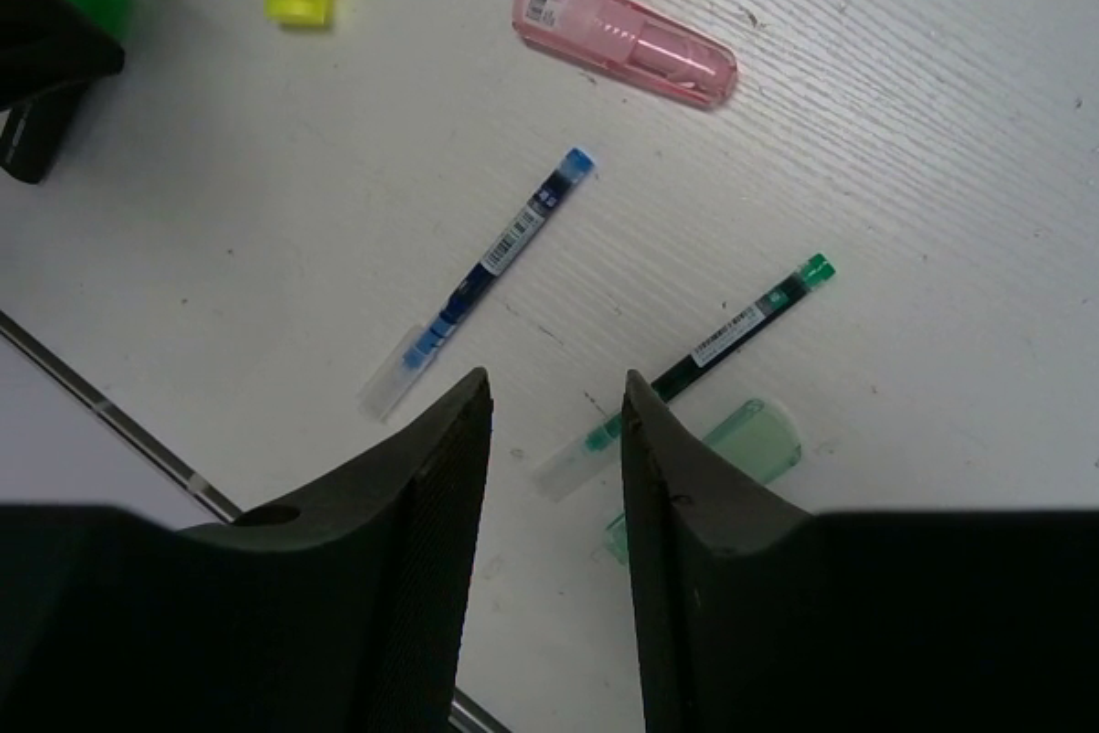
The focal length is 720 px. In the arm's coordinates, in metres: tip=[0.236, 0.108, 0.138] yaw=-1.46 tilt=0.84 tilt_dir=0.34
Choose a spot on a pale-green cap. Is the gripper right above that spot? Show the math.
Pale-green cap: pixel (754, 441)
Where the gripper would land: (654, 324)
Offset right in the image ≈ 0.039 m
Offset up in the image ≈ -0.040 m
Image right, in the arm's axes = (cos(yaw), sin(yaw)) = (cos(-1.46), sin(-1.46)) = (0.111, -0.994)
Image up, in the arm's axes = (-sin(yaw), cos(yaw)) = (0.994, 0.111)
Move = offset right × image right + offset up × image up = 0.039 × (0.111, -0.994) + (-0.040) × (0.994, 0.111) = (-0.035, -0.043) m
New position = tip + move = (0.236, 0.108) + (-0.035, -0.043) = (0.201, 0.065) m
Length of the move = √((-0.035)² + (-0.043)²) = 0.055 m
Lined up (within 0.02 m)? 0.055 ≥ 0.02, so no
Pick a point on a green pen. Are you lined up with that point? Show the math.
Green pen: pixel (723, 335)
Where the gripper would land: (654, 324)
Offset right in the image ≈ 0.026 m
Offset up in the image ≈ -0.003 m
Image right, in the arm's axes = (cos(yaw), sin(yaw)) = (cos(-1.46), sin(-1.46)) = (0.111, -0.994)
Image up, in the arm's axes = (-sin(yaw), cos(yaw)) = (0.994, 0.111)
Move = offset right × image right + offset up × image up = 0.026 × (0.111, -0.994) + (-0.003) × (0.994, 0.111) = (0.000, -0.026) m
New position = tip + move = (0.236, 0.108) + (0.000, -0.026) = (0.236, 0.082) m
Length of the move = √(0.000² + (-0.026)²) = 0.026 m
Lined up (within 0.02 m)? 0.026 ≥ 0.02, so no
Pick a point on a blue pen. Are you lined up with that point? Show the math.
Blue pen: pixel (480, 276)
Where the gripper would land: (654, 324)
Offset right in the image ≈ -0.067 m
Offset up in the image ≈ 0.018 m
Image right, in the arm's axes = (cos(yaw), sin(yaw)) = (cos(-1.46), sin(-1.46)) = (0.111, -0.994)
Image up, in the arm's axes = (-sin(yaw), cos(yaw)) = (0.994, 0.111)
Move = offset right × image right + offset up × image up = -0.067 × (0.111, -0.994) + 0.018 × (0.994, 0.111) = (0.010, 0.069) m
New position = tip + move = (0.236, 0.108) + (0.010, 0.069) = (0.246, 0.177) m
Length of the move = √(0.010² + 0.069²) = 0.070 m
Lined up (within 0.02 m)? 0.070 ≥ 0.02, so no
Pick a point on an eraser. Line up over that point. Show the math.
Eraser: pixel (626, 35)
Where the gripper would land: (654, 324)
Offset right in the image ≈ -0.010 m
Offset up in the image ≈ 0.104 m
Image right, in the arm's axes = (cos(yaw), sin(yaw)) = (cos(-1.46), sin(-1.46)) = (0.111, -0.994)
Image up, in the arm's axes = (-sin(yaw), cos(yaw)) = (0.994, 0.111)
Move = offset right × image right + offset up × image up = -0.010 × (0.111, -0.994) + 0.104 × (0.994, 0.111) = (0.102, 0.021) m
New position = tip + move = (0.236, 0.108) + (0.102, 0.021) = (0.338, 0.129) m
Length of the move = √(0.102² + 0.021²) = 0.104 m
Lined up already (within 0.02 m)? 0.104 ≥ 0.02, so no
